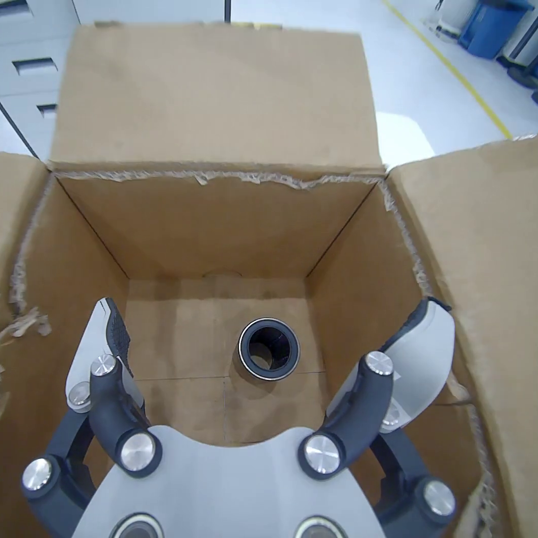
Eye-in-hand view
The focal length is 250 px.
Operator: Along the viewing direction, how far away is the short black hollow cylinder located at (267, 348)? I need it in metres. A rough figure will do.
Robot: Approx. 0.25 metres.
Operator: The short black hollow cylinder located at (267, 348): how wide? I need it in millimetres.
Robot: Approx. 52 millimetres.
